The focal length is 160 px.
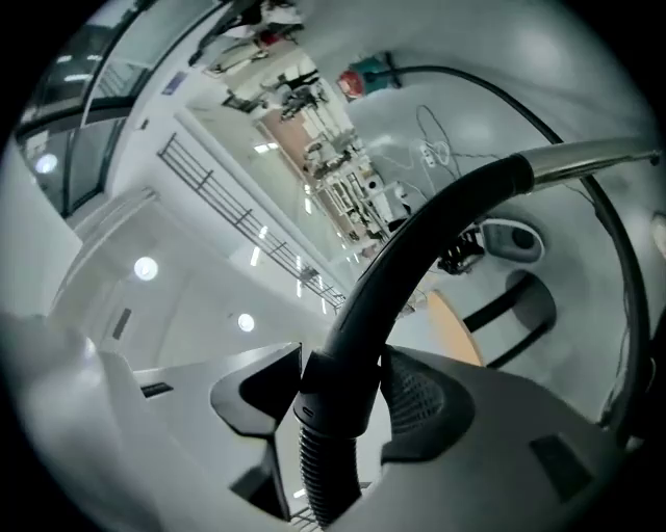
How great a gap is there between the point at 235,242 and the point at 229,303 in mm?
1989

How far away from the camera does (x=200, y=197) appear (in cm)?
300.1

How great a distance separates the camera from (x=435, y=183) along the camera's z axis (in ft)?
4.864

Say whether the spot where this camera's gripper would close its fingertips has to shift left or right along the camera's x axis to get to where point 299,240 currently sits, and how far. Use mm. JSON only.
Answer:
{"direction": "left", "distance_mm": 1113}

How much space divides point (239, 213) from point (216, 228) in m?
0.929

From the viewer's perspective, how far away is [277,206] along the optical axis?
3559 millimetres

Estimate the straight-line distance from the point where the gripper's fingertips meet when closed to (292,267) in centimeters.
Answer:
548.8

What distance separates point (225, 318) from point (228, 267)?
67.99 inches

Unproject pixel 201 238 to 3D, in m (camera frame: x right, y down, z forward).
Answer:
(-4.151, -0.951, 3.834)

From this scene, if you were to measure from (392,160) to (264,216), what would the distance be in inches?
121.35

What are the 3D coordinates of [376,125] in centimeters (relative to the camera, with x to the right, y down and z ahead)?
(56.4, -215.3, 181.0)

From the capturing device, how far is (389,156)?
7.116 feet

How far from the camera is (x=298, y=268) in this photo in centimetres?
547.4

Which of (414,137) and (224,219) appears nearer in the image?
(414,137)

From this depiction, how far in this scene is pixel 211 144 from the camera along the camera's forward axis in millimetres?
2181

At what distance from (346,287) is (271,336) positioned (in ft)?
11.259

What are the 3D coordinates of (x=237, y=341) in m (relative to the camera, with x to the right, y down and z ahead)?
(-3.150, 2.252, 4.188)

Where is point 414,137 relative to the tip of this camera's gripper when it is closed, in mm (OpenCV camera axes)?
(815, -1454, 1166)

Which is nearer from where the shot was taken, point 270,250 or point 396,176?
point 396,176

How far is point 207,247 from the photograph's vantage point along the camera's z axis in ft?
13.350

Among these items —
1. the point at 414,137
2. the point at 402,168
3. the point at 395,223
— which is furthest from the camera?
the point at 395,223

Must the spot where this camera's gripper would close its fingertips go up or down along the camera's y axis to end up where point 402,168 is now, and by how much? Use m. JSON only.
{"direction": "up", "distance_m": 1.581}

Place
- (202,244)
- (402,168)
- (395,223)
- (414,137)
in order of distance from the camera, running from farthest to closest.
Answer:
(202,244), (395,223), (402,168), (414,137)

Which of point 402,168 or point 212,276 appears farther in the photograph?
point 212,276

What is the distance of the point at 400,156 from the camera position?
6.077ft

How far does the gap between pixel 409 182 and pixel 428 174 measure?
0.663 metres

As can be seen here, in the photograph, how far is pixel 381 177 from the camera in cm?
326.3
